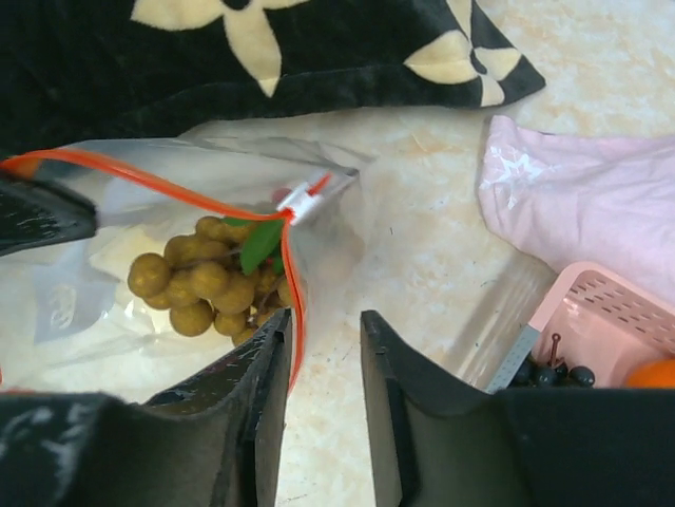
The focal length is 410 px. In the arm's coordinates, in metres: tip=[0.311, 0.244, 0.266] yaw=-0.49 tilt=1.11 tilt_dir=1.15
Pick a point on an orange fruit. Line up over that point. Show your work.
Orange fruit: pixel (655, 375)
Spot straight below the gripper: (367, 338)
Gap right in the picture: about 0.229 m
Gap up in the picture: about -0.031 m
Picture right, in the arm's axes = (cos(yaw), sin(yaw)) = (cos(-0.49), sin(-0.49)) = (0.882, -0.471)
Picture up, in the arm's axes = (-sin(yaw), cos(yaw)) = (0.471, 0.882)
Move = gap right * picture right + gap up * picture up = 0.229 * (0.882, -0.471) + (-0.031) * (0.471, 0.882) = (0.187, -0.135) m
New position = tip + move = (0.311, 0.244) + (0.187, -0.135) = (0.498, 0.109) m
Length of the move = sqrt(0.187^2 + (-0.135)^2) = 0.231 m
Lined up before moving (within 0.02 m)? 0.231 >= 0.02, so no
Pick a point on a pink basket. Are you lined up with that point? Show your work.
Pink basket: pixel (615, 327)
Spot straight below the gripper: (367, 338)
Gap right in the picture: about 0.219 m
Gap up in the picture: about 0.007 m
Picture right, in the arm's axes = (cos(yaw), sin(yaw)) = (cos(-0.49), sin(-0.49)) = (0.882, -0.471)
Picture up, in the arm's axes = (-sin(yaw), cos(yaw)) = (0.471, 0.882)
Move = gap right * picture right + gap up * picture up = 0.219 * (0.882, -0.471) + 0.007 * (0.471, 0.882) = (0.196, -0.097) m
New position = tip + move = (0.311, 0.244) + (0.196, -0.097) = (0.507, 0.147) m
Length of the move = sqrt(0.196^2 + (-0.097)^2) = 0.219 m
Lined up (within 0.02 m)? 0.219 >= 0.02, so no
